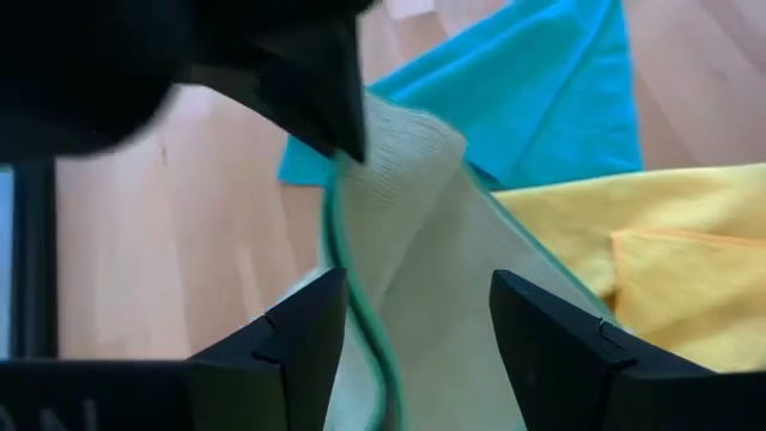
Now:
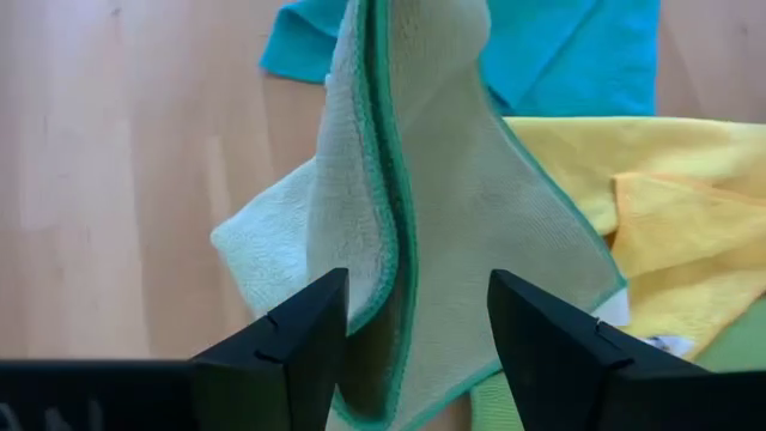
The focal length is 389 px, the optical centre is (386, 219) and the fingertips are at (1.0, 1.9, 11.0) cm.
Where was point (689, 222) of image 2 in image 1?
[693, 272]
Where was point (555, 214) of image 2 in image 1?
[550, 280]
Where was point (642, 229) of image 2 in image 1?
[643, 285]
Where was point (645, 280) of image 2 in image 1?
[660, 336]
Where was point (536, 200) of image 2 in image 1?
[531, 268]
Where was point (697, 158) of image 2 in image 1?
[689, 207]
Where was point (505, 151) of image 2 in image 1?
[497, 223]
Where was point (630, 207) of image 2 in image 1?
[626, 264]
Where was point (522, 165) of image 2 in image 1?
[515, 236]
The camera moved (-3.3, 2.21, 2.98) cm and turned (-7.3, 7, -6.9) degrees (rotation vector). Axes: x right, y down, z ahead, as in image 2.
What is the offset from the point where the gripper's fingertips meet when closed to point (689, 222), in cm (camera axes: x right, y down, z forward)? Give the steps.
Same point in image 1: (693, 272)
Lens distortion: small
Without the rotation = (693, 272) rotated by (7.3, -7, 6.9) degrees = (614, 250)
Shift in x = 614 - 689 = -75 px
Pixels from centre = 614 - 386 = 228 px
Depth = (focal length · move right - pixels from centre · move ahead) / shift = (389 · (-3.3) - 228 · 2.98) / (-75) = (-1283.7 - 679.44) / (-75) = -1963.14 / (-75) = 26.2 cm
Right of the camera ≈ 20.8 cm
Down from the camera ≈ 0.2 cm
From the fingertips = (right, down, depth) - fingertips = (20.8, 0.2, 26.2) - (1.0, 1.9, 11.0) = (19.8, -1.7, 15.2) cm
Between the fingers? no
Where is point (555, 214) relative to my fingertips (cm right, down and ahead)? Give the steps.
Same point in image 1: (550, 280)
Lens distortion: small
Without the rotation = (550, 280) rotated by (7.3, -7, 6.9) degrees = (490, 244)
Shift in x = 490 - 555 = -65 px
Pixels from centre = 490 - 386 = 104 px
Depth = (focal length · move right - pixels from centre · move ahead) / shift = (389 · (-3.3) - 104 · 2.98) / (-65) = (-1283.7 - 309.92) / (-65) = -1593.62 / (-65) = 24.5 cm
Right of the camera = (x - centre x) · depth / focal length = (555 - 386) · 24.5 / 389 = 10.6 cm
Down from the camera = (y - centre y) · depth / focal length = (214 - 219) · 24.5 / 389 = -0.3 cm
From the fingertips = (right, down, depth) - fingertips = (10.6, -0.3, 24.5) - (1.0, 1.9, 11.0) = (9.6, -2.2, 13.5) cm
Between the fingers? no
